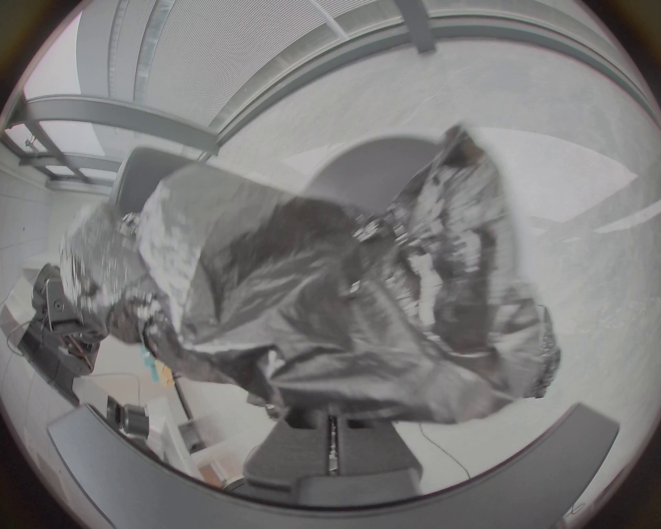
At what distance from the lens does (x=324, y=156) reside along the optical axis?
0.470 metres

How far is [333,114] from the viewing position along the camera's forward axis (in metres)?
0.454

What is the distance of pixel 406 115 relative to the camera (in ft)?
1.054

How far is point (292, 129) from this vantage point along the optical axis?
569 mm

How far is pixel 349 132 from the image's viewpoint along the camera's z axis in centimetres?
41.9
